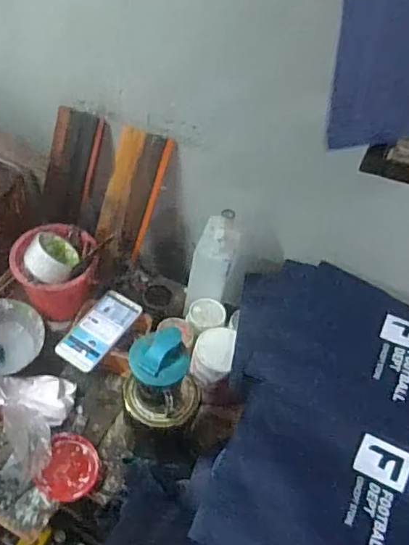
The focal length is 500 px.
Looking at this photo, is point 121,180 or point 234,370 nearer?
point 234,370

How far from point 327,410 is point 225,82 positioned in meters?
0.504

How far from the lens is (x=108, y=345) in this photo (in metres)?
0.819

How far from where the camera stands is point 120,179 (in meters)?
0.919

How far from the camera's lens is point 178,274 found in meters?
1.057

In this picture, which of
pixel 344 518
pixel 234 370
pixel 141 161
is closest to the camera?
pixel 344 518

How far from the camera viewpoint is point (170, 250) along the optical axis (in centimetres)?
105.0

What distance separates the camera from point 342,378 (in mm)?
756

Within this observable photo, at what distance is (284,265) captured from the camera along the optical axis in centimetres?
91.6

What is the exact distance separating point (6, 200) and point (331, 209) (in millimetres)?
573

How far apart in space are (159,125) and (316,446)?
572mm

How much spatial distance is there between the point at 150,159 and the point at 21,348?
1.312ft

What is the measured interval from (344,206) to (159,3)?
41.4cm

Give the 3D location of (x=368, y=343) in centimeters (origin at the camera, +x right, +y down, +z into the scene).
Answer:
(22.9, 11.1, 79.1)

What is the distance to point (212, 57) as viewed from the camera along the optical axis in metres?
0.801

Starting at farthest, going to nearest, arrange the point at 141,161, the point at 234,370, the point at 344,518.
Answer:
the point at 141,161 > the point at 234,370 > the point at 344,518

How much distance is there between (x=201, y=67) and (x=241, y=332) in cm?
41.0

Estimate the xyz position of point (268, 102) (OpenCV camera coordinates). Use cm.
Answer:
(8.3, -24.4, 81.3)

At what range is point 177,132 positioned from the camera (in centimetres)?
89.4

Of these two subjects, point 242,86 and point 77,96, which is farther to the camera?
point 77,96

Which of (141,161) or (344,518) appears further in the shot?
(141,161)

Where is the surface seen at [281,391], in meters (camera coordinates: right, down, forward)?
(0.104, 0.178, 0.750)

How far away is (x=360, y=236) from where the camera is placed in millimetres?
867
